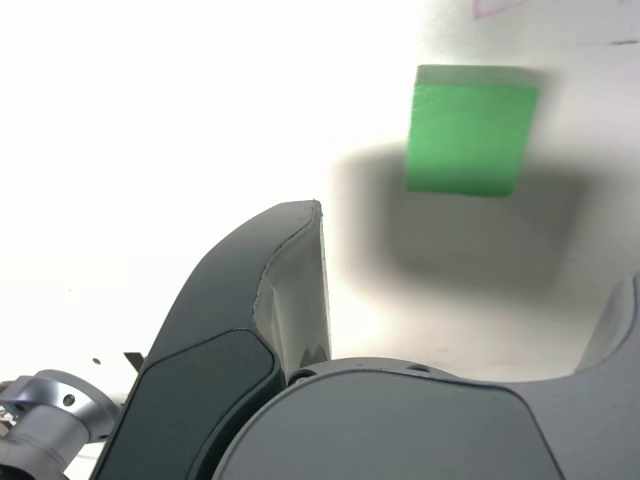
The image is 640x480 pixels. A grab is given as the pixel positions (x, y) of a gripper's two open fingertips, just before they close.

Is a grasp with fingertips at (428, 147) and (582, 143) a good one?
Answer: No

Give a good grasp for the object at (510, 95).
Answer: [[385, 116], [542, 123]]

